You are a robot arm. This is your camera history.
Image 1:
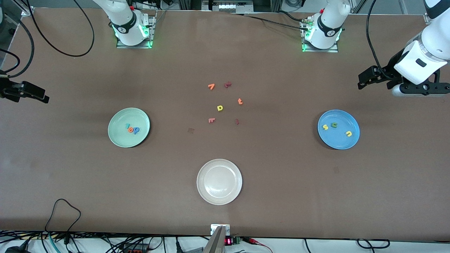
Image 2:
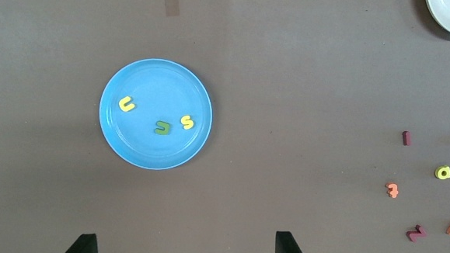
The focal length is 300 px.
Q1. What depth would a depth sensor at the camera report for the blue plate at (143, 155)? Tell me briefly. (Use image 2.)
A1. Roughly 55.8 centimeters from the viewpoint.

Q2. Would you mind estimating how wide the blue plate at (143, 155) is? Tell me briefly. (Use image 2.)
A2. Around 19.9 centimeters across.

